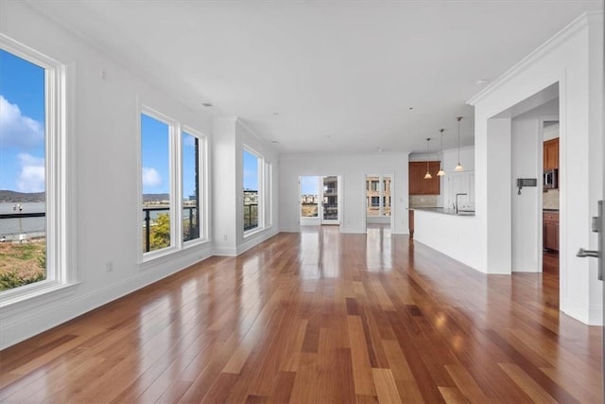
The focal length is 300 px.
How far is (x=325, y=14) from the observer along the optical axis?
266cm

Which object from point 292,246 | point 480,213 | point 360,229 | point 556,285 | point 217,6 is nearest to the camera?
point 217,6

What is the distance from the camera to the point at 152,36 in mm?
3027

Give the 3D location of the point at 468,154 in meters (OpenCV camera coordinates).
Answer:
(5.42, -1.54, 9.77)

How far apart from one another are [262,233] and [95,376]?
645cm

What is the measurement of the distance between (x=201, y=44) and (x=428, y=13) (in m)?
2.26

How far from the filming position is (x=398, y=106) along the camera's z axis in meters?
5.36

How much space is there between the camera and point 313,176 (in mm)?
11133

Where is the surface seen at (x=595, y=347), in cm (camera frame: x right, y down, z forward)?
(224, 111, 229)

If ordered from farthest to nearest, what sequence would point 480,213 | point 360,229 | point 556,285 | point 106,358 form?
point 360,229 → point 480,213 → point 556,285 → point 106,358

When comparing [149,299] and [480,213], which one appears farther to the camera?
[480,213]

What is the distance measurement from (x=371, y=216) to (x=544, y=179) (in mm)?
7455

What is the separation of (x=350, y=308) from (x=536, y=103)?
11.6ft

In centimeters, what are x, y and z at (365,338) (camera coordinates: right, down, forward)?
(52, 113, 247)

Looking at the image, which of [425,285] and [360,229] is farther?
[360,229]

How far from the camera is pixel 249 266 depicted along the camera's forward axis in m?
5.22

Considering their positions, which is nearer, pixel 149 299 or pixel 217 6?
pixel 217 6

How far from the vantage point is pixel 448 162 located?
10242mm

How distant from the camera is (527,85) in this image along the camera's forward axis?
3.63 m

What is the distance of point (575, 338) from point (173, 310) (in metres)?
3.63

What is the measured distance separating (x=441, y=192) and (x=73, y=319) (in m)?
10.9

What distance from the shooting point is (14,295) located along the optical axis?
2480 mm

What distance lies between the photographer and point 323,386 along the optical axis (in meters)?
1.84
